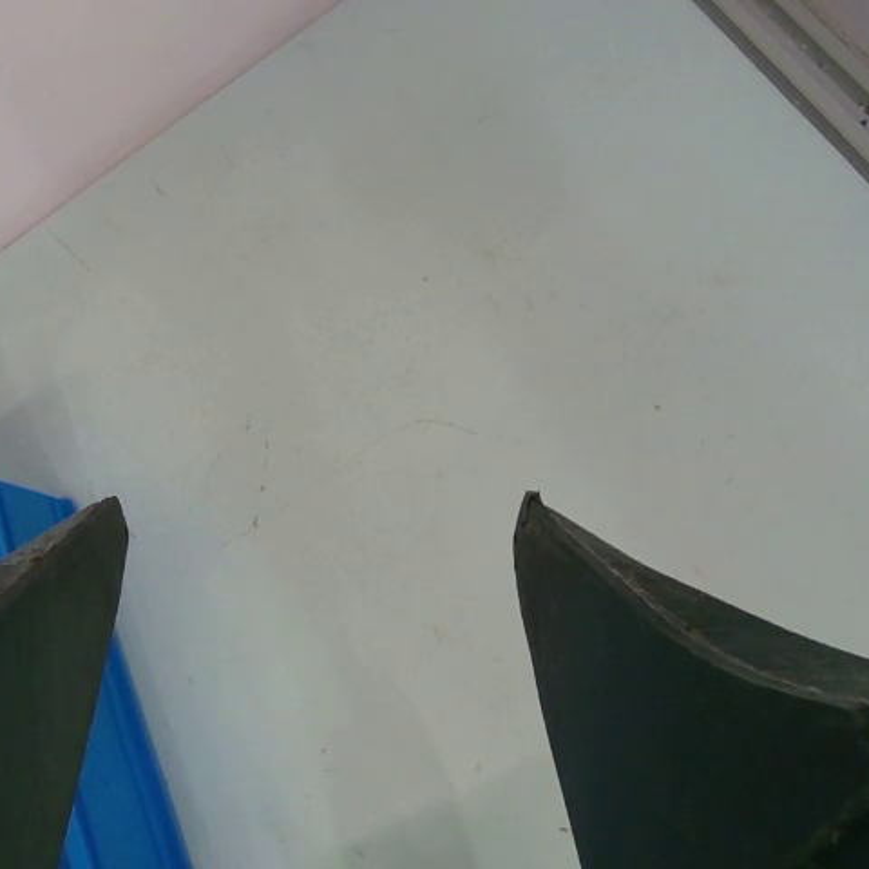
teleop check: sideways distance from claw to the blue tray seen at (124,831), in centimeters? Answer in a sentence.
The arm's lateral step to align the jaws with the blue tray is 10.1 centimetres left.
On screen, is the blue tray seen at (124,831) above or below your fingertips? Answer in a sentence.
The blue tray seen at (124,831) appears below the fingertips in the picture.
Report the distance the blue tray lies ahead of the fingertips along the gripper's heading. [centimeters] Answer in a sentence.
Ignoring sideways offset, the blue tray is ahead of the fingertips along the approach axis by 1.0 centimetres.
